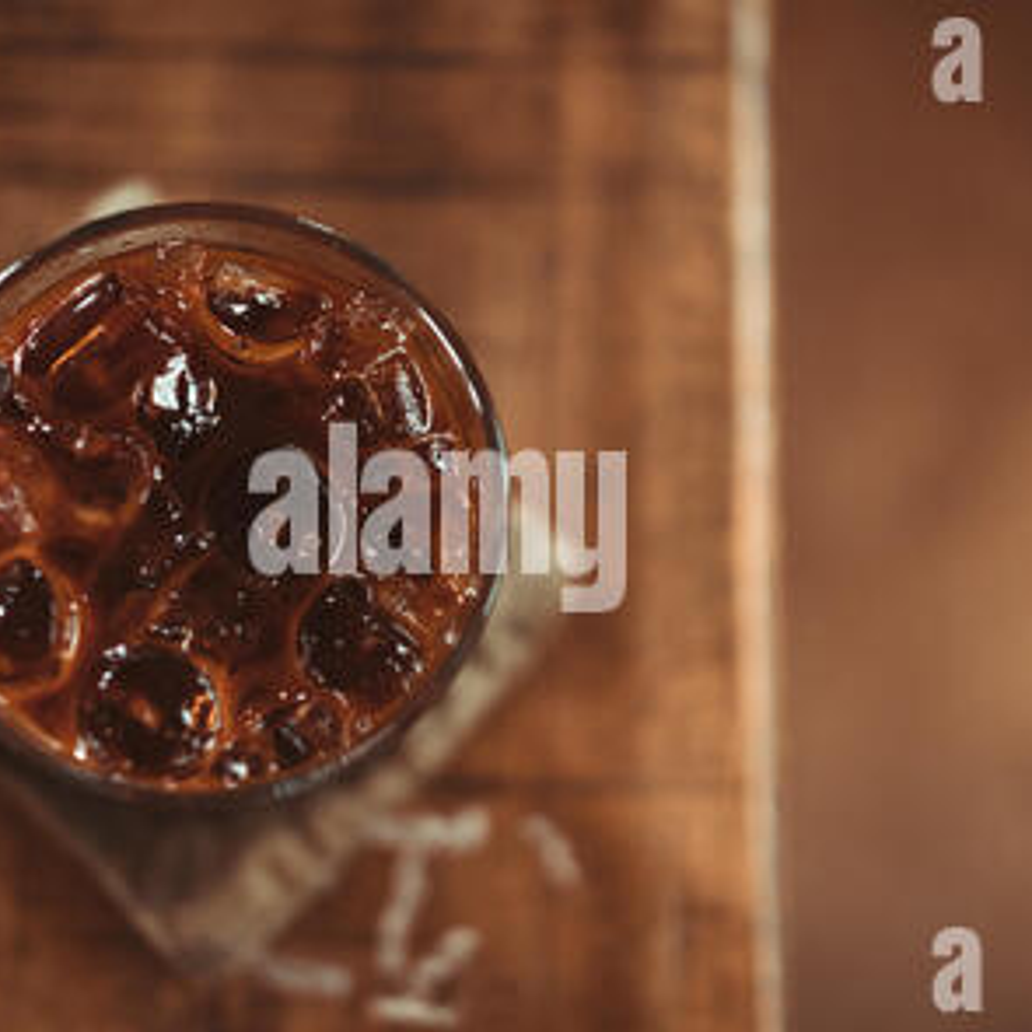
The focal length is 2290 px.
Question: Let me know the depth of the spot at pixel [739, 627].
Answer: Around 14.2 inches.

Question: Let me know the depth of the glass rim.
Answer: Around 12.4 inches.

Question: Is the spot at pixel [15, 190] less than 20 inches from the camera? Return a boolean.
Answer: True

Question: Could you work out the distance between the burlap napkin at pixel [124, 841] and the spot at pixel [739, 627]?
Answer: Around 4.0 inches.

